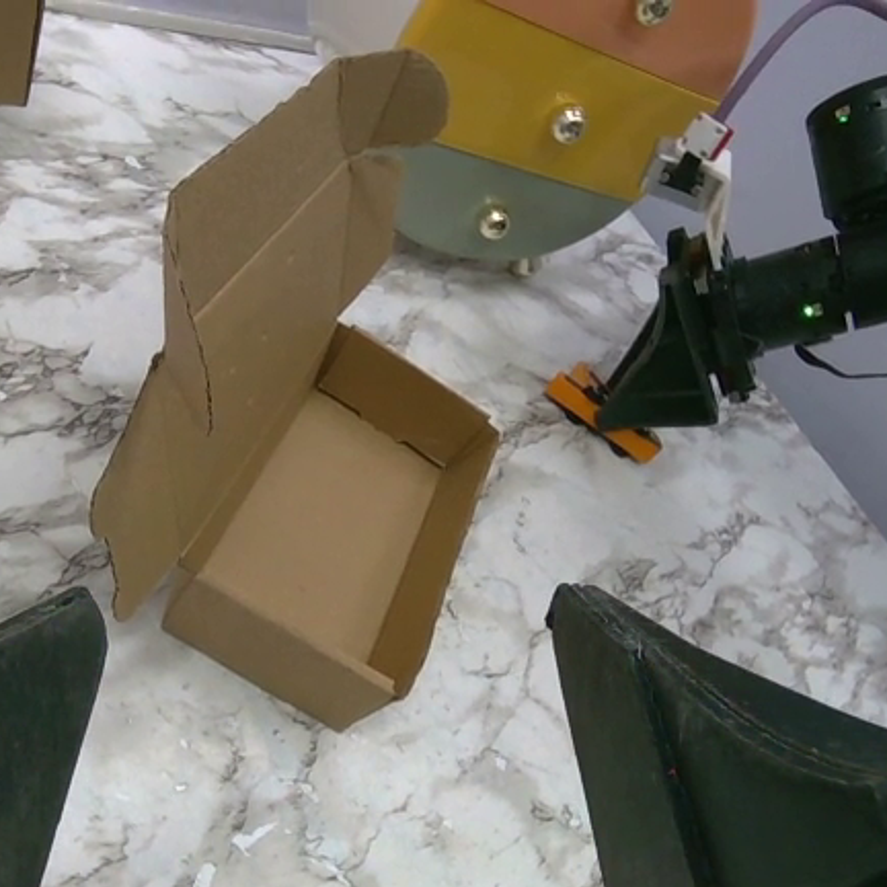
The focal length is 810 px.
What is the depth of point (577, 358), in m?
0.605
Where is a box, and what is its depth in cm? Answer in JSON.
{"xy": [292, 467], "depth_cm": 42.0}
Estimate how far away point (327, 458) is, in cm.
43.3
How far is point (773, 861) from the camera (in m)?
0.071
